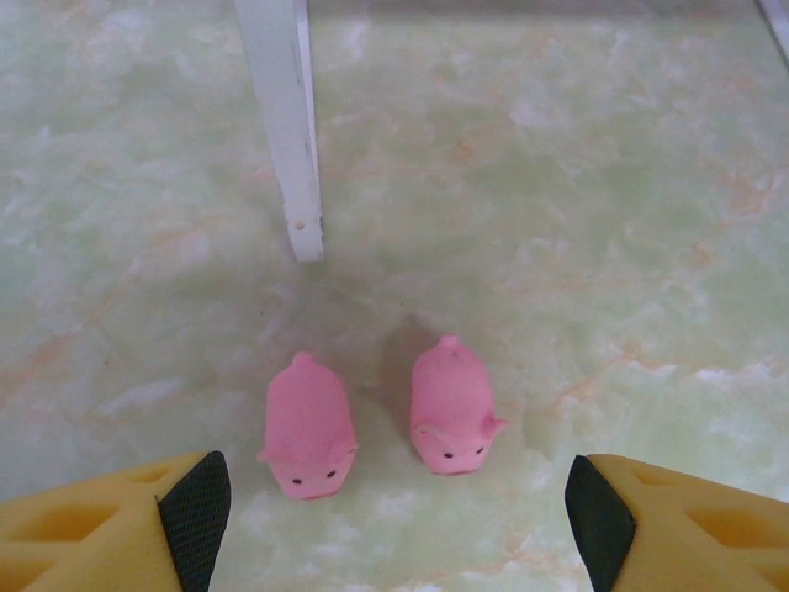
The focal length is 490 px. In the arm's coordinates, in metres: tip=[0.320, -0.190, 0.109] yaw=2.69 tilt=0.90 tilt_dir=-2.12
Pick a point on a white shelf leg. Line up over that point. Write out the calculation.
White shelf leg: at (286, 123)
Where the gripper would land: (370, 468)
Gap right in the image ≈ -0.030 m
Gap up in the image ≈ 0.080 m
Image right, in the arm's axes = (cos(yaw), sin(yaw)) = (cos(2.69), sin(2.69)) = (-0.900, 0.436)
Image up, in the arm's axes = (-sin(yaw), cos(yaw)) = (-0.436, -0.900)
Move = gap right * image right + gap up * image up = -0.030 * (-0.900, 0.436) + 0.080 * (-0.436, -0.900) = (-0.008, -0.085) m
Target = tip + move = (0.320, -0.190) + (-0.008, -0.085) = (0.312, -0.275) m
Distance to move = sqrt((-0.008)^2 + (-0.085)^2) = 0.085 m
Lined up already (within 0.02 m)? 0.085 >= 0.02, so no
